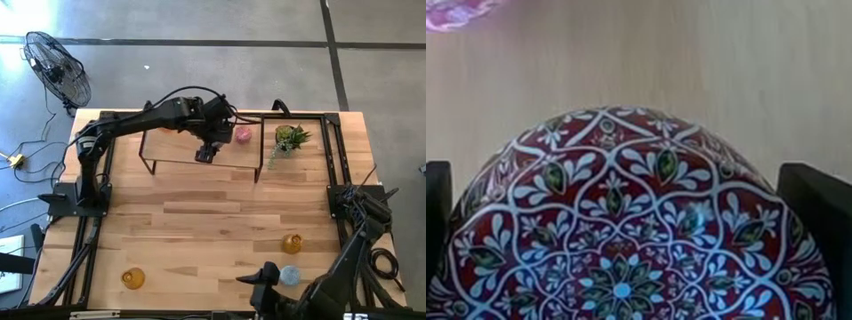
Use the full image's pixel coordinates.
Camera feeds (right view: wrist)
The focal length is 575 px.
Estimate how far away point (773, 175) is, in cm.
27.2
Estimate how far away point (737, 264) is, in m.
0.084
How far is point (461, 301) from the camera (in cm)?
8.5
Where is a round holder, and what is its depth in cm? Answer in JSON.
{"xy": [628, 265], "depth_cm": 8.5}
